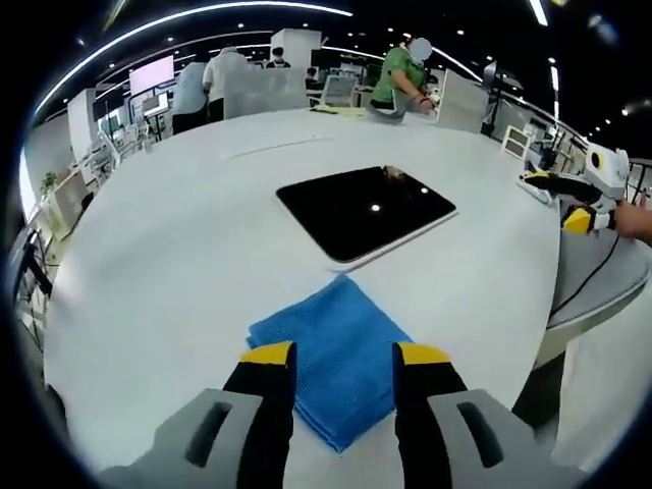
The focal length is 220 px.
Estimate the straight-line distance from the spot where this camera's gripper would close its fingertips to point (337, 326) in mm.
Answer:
20

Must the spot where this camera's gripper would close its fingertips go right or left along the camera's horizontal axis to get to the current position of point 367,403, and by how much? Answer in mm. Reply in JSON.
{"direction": "right", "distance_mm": 21}

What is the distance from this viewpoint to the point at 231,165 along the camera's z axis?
361mm

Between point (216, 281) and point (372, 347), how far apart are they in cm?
14.7

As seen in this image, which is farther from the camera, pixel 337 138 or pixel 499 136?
pixel 499 136

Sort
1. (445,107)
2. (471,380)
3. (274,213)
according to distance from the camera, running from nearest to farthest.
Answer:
(471,380) < (274,213) < (445,107)

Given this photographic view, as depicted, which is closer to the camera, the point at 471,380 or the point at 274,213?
the point at 471,380

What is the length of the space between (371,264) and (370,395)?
0.403 feet

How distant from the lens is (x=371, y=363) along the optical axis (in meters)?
0.128

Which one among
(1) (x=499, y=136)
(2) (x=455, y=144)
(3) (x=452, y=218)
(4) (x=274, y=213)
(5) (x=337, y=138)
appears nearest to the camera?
(4) (x=274, y=213)

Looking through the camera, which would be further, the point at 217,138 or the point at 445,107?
the point at 445,107

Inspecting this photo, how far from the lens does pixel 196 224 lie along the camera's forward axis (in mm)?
231

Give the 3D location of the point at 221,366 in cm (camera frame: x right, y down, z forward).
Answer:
(-8.5, 8.5, 12.4)

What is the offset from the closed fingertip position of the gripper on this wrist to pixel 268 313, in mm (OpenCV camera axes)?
(-53, 1, 37)

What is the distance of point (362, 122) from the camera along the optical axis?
0.708 m

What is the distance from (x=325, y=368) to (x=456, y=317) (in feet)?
0.409

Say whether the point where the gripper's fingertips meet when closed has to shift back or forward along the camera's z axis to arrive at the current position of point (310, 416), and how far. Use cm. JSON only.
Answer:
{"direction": "back", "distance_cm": 2.3}

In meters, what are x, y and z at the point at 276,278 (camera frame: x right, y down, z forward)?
(-0.055, 0.026, 0.186)

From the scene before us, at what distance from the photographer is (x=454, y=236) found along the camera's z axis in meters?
0.249

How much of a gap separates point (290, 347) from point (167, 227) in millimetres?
257

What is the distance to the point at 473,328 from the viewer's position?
15.9 centimetres

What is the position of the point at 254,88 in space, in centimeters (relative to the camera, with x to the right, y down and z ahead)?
(-42.4, -81.3, 80.4)

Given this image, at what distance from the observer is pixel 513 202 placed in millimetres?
371

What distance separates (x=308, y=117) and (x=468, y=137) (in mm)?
861

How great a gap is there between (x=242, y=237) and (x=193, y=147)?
50.9 centimetres

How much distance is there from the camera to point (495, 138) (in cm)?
146.3

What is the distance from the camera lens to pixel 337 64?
3.136 metres
